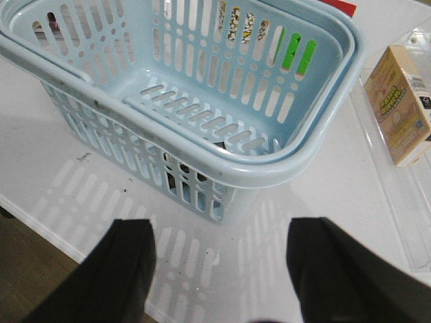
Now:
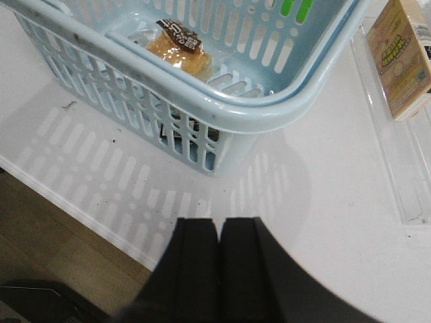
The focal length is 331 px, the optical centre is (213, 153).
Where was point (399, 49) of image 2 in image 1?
[395, 99]
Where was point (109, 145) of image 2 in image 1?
[120, 195]
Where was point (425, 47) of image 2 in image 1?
[420, 97]
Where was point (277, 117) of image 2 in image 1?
[279, 173]
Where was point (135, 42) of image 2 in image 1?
[147, 99]
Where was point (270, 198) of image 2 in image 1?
[277, 246]
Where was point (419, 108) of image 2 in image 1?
[419, 154]
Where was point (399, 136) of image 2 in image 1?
[402, 182]
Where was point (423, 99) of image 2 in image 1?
[423, 147]
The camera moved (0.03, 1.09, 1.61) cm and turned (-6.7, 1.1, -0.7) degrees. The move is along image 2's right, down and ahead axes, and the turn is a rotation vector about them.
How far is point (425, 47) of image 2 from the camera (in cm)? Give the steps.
Same point in image 1: (420, 97)
Lens distortion: small
Without the rotation = (420, 97) rotated by (6.7, -1.1, 0.7) degrees = (418, 60)
Disparity in y = 60 - 47 = 13 px
Pixels from centre = 60 - 153 = -93 px
Depth = (focal length * move down - pixels from centre * move ahead) / disparity = (331 * 1.09 - (-93) * 1.61) / 13 = (360.79 - (-149.73)) / 13 = 510.52 / 13 = 39.3 cm
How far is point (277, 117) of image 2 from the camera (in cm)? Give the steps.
Same point in image 1: (279, 173)
Lens distortion: small
Without the rotation = (279, 173) rotated by (6.7, -1.1, 0.7) degrees = (272, 135)
Disparity in y = 135 - 117 = 18 px
Pixels from centre = 135 - 153 = -18 px
Depth = (focal length * move down - pixels from centre * move ahead) / disparity = (331 * 1.09 - (-18) * 1.61) / 18 = (360.79 - (-28.98)) / 18 = 389.77 / 18 = 21.7 cm
